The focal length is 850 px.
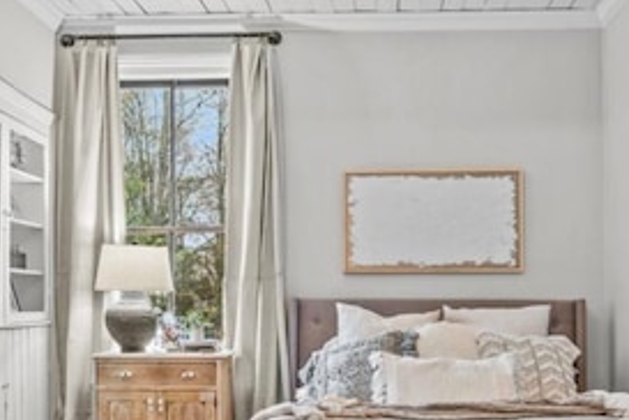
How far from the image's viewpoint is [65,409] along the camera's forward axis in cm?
502

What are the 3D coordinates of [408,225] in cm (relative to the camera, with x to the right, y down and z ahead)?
(58, 10, 513)

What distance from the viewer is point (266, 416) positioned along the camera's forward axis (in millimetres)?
3409

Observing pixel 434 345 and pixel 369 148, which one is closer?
pixel 434 345

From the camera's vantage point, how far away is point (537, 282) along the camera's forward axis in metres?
5.05

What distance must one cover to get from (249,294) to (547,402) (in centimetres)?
207

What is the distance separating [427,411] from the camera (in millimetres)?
3465

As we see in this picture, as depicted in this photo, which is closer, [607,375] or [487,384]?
[487,384]

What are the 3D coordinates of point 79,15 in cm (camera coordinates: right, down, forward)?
(-142, -116, 537)

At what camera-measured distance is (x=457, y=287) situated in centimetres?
507

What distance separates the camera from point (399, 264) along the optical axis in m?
5.10

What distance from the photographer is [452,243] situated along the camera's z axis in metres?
5.09

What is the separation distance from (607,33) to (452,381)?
8.23 feet

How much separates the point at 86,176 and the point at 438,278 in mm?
2226

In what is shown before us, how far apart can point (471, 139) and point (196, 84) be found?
1.77 m

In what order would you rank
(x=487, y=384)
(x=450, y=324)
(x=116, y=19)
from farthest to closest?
(x=116, y=19) → (x=450, y=324) → (x=487, y=384)

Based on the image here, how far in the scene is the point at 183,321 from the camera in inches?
210

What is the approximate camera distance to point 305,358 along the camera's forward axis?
498cm

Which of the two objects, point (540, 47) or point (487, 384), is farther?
point (540, 47)

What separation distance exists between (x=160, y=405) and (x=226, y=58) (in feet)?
7.07

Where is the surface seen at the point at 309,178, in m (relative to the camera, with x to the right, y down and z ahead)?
(-0.02, -0.18, 5.25)

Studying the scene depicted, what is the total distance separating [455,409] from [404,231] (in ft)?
5.80

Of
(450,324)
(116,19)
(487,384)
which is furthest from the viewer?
(116,19)
